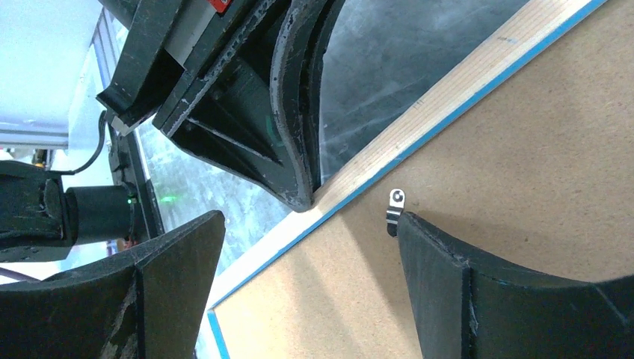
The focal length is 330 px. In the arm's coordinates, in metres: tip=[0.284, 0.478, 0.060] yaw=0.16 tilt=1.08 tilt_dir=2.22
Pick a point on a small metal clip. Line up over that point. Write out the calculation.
Small metal clip: pixel (395, 209)
Where the gripper would land: (352, 214)
Gap right in the picture ≈ 0.026 m
Gap up in the picture ≈ 0.004 m
Picture right, in the arm's axes = (cos(yaw), sin(yaw)) = (cos(0.16), sin(0.16)) = (0.987, 0.159)
Picture up, in the arm's axes = (-sin(yaw), cos(yaw)) = (-0.159, 0.987)
Move = gap right × picture right + gap up × picture up = 0.026 × (0.987, 0.159) + 0.004 × (-0.159, 0.987) = (0.025, 0.008) m
Goal = tip + move = (0.284, 0.478) + (0.025, 0.008) = (0.309, 0.486) m
Distance to move = √(0.025² + 0.008²) = 0.026 m
Lined up to begin with (within 0.02 m)? 0.026 ≥ 0.02, so no
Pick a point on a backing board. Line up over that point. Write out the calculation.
Backing board: pixel (523, 164)
Where the gripper would land: (352, 214)
Gap right in the picture ≈ 0.080 m
Gap up in the picture ≈ 0.024 m
Picture right, in the arm's axes = (cos(yaw), sin(yaw)) = (cos(0.16), sin(0.16)) = (0.987, 0.159)
Picture up, in the arm's axes = (-sin(yaw), cos(yaw)) = (-0.159, 0.987)
Move = gap right × picture right + gap up × picture up = 0.080 × (0.987, 0.159) + 0.024 × (-0.159, 0.987) = (0.075, 0.036) m
Goal = tip + move = (0.284, 0.478) + (0.075, 0.036) = (0.359, 0.514) m
Distance to move = √(0.075² + 0.036²) = 0.083 m
Lined up to begin with (within 0.02 m)? 0.083 ≥ 0.02, so no
